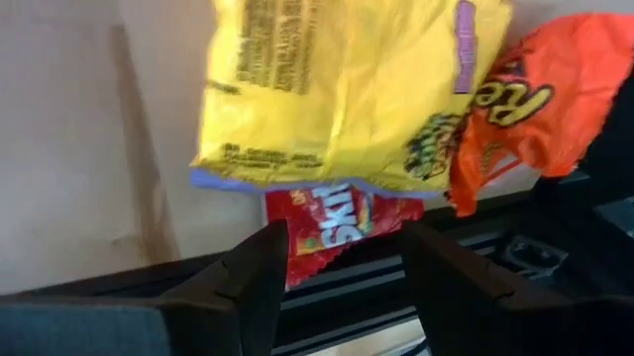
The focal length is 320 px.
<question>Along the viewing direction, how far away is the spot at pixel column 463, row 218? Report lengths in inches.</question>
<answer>6.1 in</answer>
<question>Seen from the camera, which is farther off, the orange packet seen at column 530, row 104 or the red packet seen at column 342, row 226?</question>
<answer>The red packet</answer>
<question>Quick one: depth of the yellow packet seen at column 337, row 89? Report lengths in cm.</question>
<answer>7.6 cm</answer>
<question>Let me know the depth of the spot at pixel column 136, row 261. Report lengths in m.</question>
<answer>0.111 m</answer>
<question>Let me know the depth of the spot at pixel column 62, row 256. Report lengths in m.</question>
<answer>0.099 m</answer>
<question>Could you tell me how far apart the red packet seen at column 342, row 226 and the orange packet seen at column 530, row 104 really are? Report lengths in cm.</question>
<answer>7.0 cm</answer>
